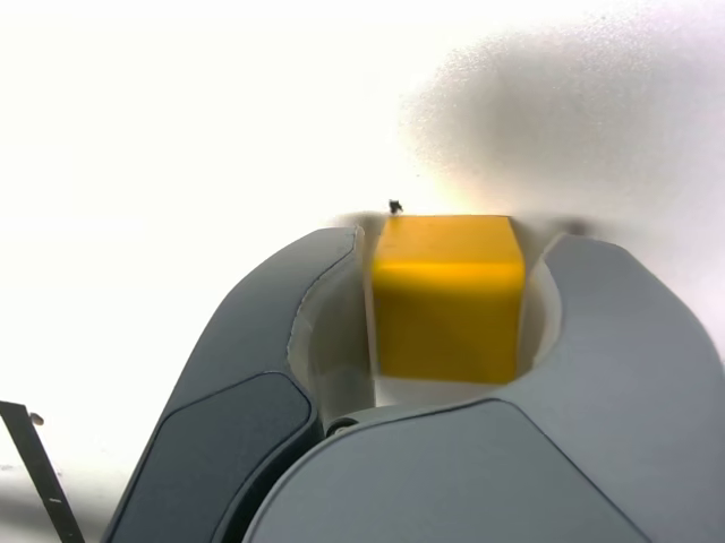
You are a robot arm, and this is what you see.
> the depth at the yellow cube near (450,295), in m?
0.113
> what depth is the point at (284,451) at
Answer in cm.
6.6
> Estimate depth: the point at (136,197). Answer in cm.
17.1
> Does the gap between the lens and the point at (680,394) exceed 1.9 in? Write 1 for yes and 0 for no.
1
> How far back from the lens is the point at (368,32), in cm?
13.1
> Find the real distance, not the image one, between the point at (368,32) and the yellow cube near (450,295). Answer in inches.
3.2
